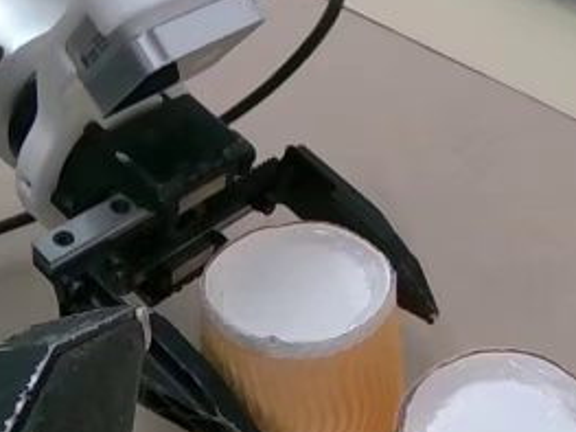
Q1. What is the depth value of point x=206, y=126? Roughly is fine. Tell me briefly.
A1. Looks like 278 millimeters.

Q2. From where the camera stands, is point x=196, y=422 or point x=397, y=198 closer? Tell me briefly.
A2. Point x=196, y=422, by the look of it.

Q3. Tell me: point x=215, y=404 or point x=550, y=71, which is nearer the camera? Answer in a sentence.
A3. Point x=215, y=404 is nearer the lens.

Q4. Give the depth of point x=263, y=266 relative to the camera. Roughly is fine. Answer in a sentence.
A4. I'd say 250 millimeters.

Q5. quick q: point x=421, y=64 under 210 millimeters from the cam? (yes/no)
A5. no

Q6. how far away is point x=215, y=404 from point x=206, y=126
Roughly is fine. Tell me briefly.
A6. Best guess: 88 millimeters.

